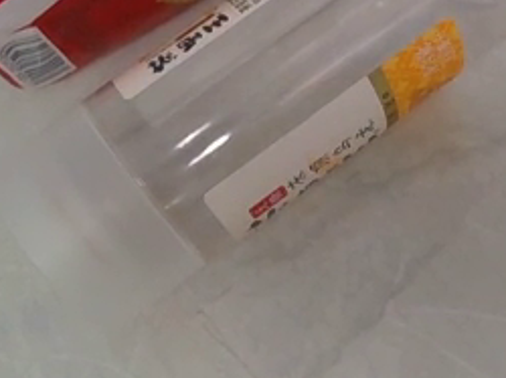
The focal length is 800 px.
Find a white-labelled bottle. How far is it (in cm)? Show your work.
Position in the image: (197, 148)
Opposite edges: (204, 24), (323, 175)
Span in the image = sqrt((323 - 204)^2 + (175 - 24)^2) = 192 px
Actual span ≈ 5.2 cm
Depth = focal length * actual span / span in the image = 800 * 5.2 / 192 = 21.7 cm
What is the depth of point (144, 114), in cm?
20.5
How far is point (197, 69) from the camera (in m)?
0.209
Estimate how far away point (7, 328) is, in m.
0.247
